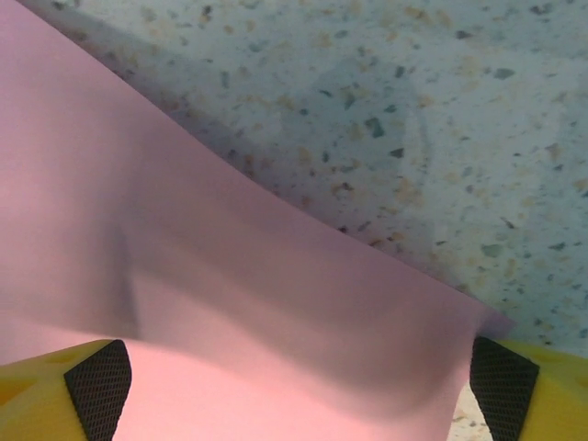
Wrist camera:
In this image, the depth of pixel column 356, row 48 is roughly 77 mm.
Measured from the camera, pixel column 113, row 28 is 81 mm away.
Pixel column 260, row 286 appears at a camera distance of 94 mm.
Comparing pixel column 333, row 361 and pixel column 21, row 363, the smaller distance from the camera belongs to pixel column 21, row 363.
